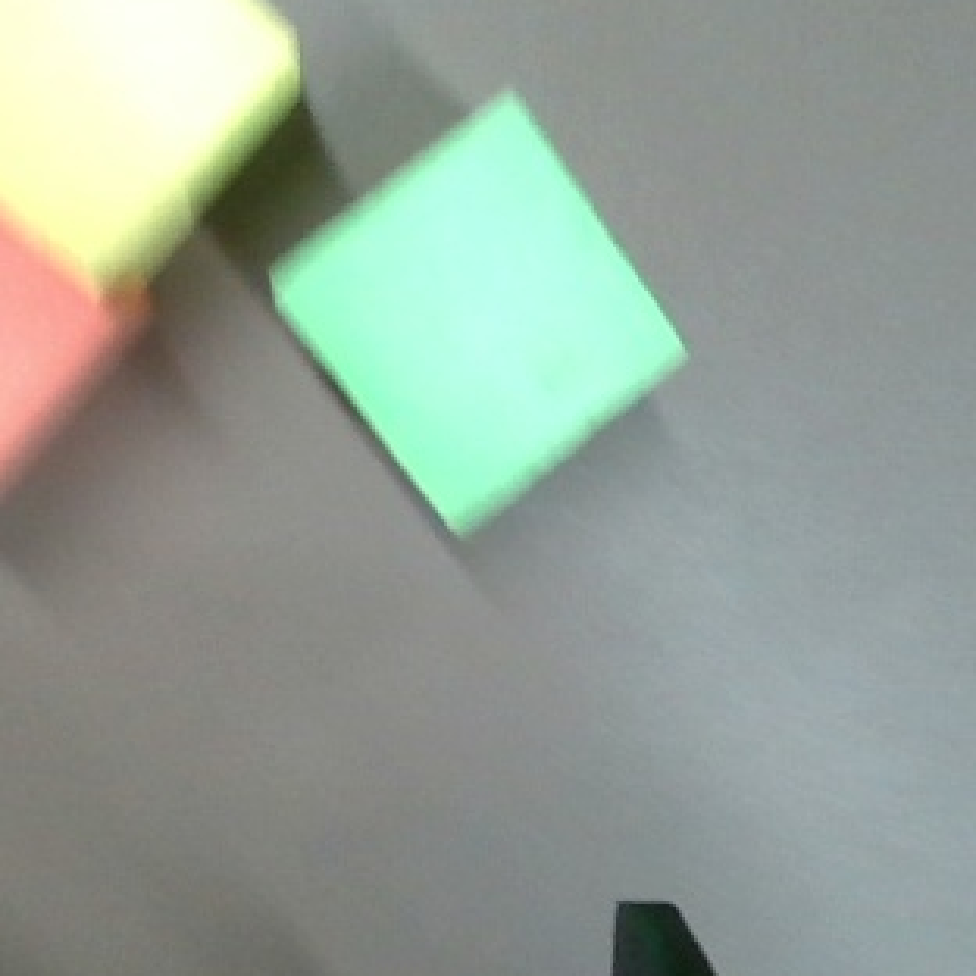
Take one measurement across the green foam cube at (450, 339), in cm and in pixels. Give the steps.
Actual size ≈ 5.9 cm
Opposite edges: (357, 410), (602, 226)
Size in pixels = √((602 − 357)² + (410 − 226)²) = 306 px
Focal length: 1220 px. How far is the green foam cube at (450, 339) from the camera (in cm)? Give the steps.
Depth = focal length × actual size / size in pixels = 1220 × 5.9 / 306 = 23.5 cm
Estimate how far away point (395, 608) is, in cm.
31.0
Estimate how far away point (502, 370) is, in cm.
23.9
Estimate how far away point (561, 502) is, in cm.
30.5
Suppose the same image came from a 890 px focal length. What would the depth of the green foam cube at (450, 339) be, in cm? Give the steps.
Depth = focal length × actual size / size in pixels = 890 × 5.9 / 306 = 17.2 cm
